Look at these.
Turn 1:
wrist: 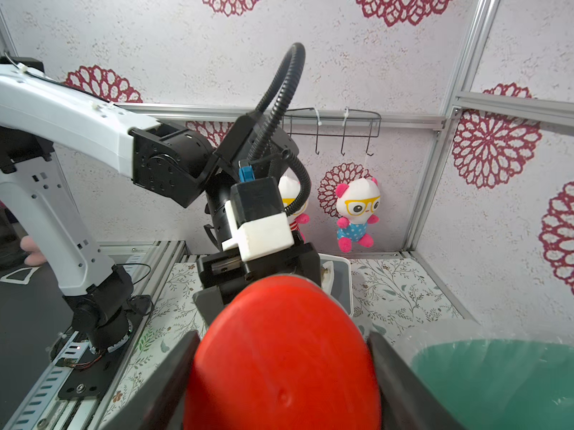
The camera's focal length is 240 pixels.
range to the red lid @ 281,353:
7.8 cm
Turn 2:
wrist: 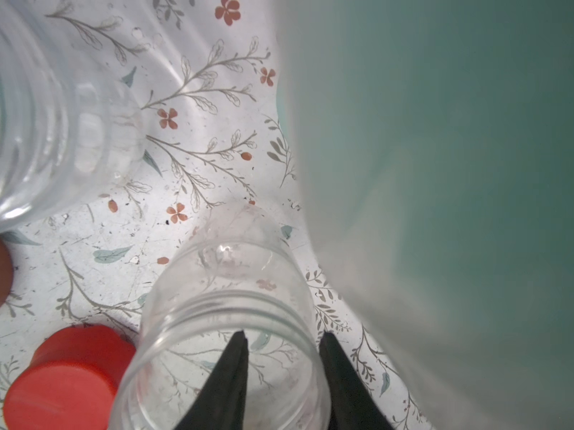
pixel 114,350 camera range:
17.4 cm
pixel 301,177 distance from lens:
20.2 cm
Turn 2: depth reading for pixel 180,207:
17.8 cm
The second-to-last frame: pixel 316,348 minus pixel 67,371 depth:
-34.3 cm
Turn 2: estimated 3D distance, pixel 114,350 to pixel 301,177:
18.5 cm
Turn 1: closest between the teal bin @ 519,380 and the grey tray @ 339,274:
The teal bin
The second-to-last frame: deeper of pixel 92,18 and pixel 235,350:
Pixel 92,18
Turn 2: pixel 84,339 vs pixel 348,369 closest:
Pixel 348,369
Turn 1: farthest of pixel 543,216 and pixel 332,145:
Pixel 332,145
